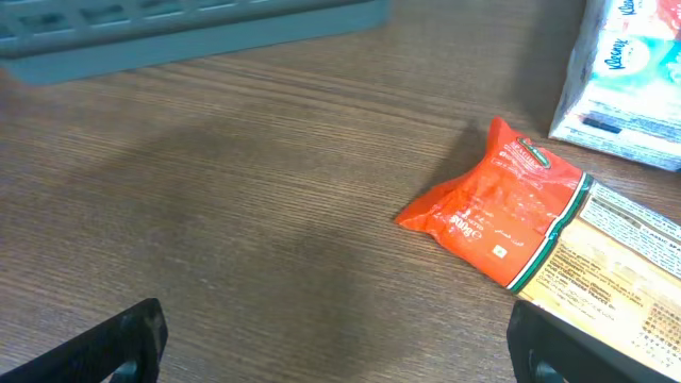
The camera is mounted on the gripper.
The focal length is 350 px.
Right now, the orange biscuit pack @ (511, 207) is 12.2 centimeters from the gripper tips.
